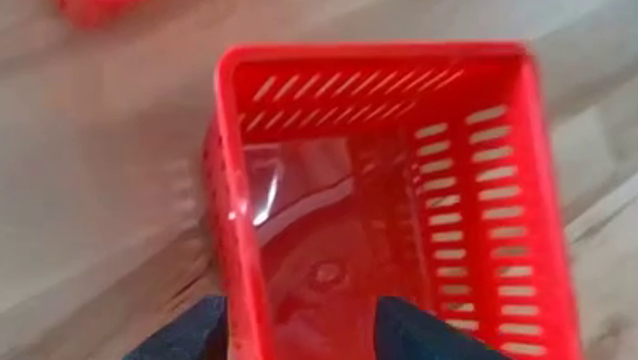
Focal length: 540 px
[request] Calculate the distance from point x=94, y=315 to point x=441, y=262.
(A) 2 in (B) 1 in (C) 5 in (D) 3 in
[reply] C
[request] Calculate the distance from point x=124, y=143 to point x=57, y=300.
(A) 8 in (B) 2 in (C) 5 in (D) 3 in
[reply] B
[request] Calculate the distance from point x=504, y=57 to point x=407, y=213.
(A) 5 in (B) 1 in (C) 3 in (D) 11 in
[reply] C
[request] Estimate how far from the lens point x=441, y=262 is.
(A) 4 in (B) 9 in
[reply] B
